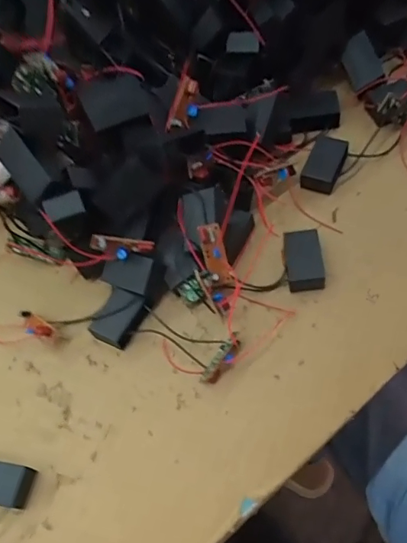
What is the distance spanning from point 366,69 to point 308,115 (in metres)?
0.079

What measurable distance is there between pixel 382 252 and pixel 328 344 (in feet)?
0.312

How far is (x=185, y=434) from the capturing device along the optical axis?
0.336 m

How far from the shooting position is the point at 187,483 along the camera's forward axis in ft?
1.042

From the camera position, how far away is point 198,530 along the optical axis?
0.295m

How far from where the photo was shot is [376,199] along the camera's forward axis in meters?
0.418

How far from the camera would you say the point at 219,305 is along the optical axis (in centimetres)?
36.7

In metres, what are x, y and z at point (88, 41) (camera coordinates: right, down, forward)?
(-0.084, -0.168, 0.423)

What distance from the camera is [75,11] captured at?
1.339 ft

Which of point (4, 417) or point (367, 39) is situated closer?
point (4, 417)

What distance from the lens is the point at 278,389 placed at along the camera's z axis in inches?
13.41

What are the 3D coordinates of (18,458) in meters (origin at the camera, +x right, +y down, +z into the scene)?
(-0.136, 0.140, 0.349)

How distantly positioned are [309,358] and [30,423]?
0.218 m

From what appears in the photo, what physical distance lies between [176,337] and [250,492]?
13.0cm

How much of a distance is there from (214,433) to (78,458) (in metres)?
0.101

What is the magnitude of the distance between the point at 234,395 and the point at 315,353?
70mm

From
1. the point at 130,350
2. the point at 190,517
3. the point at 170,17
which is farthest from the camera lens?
the point at 170,17

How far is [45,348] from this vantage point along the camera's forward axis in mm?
399

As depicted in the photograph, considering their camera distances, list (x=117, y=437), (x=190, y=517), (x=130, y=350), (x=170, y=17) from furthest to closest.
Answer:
1. (x=170, y=17)
2. (x=130, y=350)
3. (x=117, y=437)
4. (x=190, y=517)

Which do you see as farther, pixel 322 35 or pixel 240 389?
pixel 322 35

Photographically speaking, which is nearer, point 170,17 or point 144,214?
point 144,214

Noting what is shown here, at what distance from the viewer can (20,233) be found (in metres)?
0.433

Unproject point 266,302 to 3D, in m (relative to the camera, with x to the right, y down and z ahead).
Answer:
(0.052, 0.027, 0.385)
